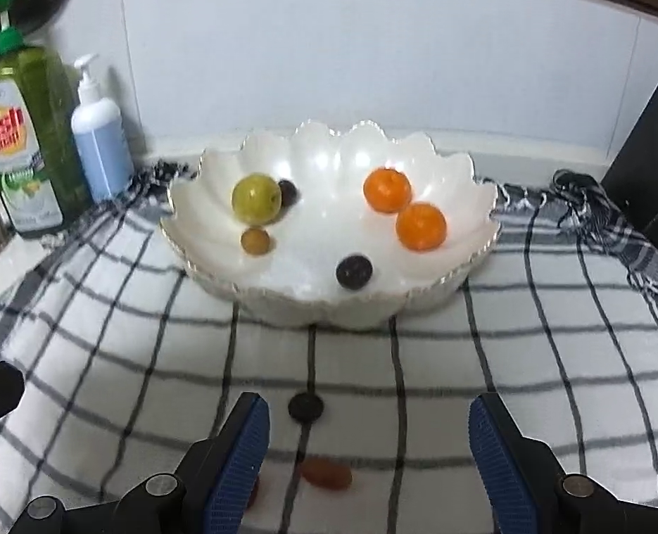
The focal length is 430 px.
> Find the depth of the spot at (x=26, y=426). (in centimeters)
The estimated depth of the spot at (x=26, y=426) from the camera is 25.4 cm.
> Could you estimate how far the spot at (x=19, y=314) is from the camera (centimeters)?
The spot at (x=19, y=314) has a depth from the camera of 34.3 cm.
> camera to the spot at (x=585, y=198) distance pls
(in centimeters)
The distance between the lens and the spot at (x=585, y=198) is 44.5 cm.
